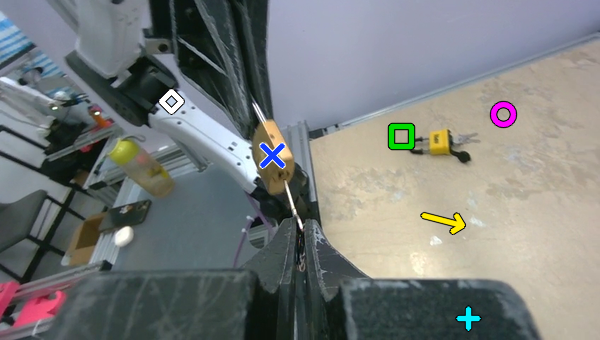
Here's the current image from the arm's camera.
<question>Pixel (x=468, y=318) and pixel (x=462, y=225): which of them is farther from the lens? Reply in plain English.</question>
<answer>Depth comparison of pixel (x=468, y=318) and pixel (x=462, y=225): the farther is pixel (x=462, y=225).</answer>
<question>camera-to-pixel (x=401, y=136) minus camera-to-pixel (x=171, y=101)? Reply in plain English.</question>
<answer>With pixel (x=171, y=101) set to zero depth, pixel (x=401, y=136) sits at 7.2 in.</answer>
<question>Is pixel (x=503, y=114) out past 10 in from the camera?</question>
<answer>yes</answer>
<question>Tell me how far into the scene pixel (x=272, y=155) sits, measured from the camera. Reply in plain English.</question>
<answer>From the viewpoint of this photo, pixel (x=272, y=155) is 5.8 in away.</answer>
